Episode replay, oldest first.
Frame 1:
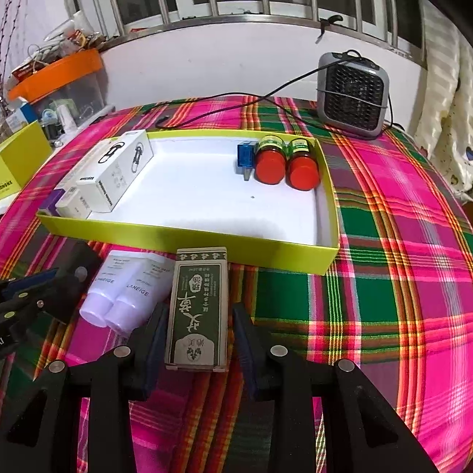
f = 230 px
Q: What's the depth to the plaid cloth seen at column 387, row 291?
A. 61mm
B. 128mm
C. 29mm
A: B. 128mm
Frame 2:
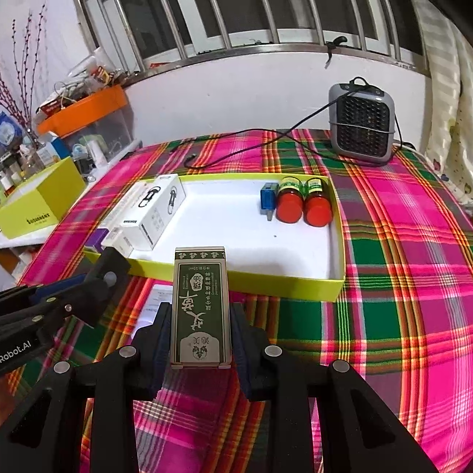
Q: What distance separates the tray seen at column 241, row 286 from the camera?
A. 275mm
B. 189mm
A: B. 189mm
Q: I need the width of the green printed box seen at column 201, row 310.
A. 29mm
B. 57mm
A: A. 29mm
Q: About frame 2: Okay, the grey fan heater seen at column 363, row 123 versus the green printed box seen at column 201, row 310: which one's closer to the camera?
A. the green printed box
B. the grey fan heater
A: A. the green printed box
